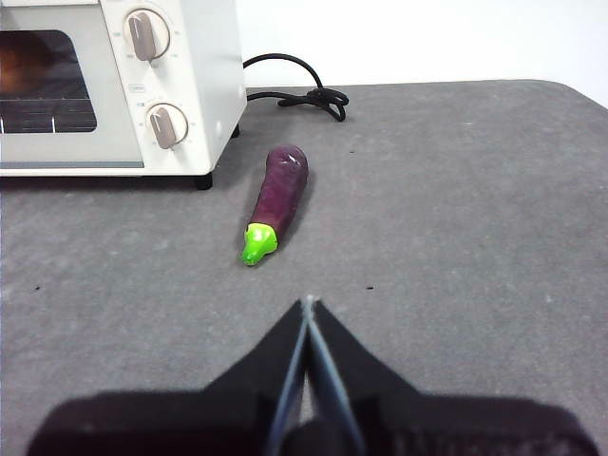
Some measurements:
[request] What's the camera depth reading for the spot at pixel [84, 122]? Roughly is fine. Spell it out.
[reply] Thirty-nine centimetres
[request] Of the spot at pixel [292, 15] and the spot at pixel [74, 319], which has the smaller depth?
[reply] The spot at pixel [74, 319]
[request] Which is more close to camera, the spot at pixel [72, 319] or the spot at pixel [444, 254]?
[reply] The spot at pixel [72, 319]
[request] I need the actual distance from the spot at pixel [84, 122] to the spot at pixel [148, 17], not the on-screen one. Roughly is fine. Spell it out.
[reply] Twelve centimetres
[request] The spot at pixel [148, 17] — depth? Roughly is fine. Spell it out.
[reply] Thirty-four centimetres
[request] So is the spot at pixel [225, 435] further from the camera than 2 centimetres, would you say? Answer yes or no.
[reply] Yes
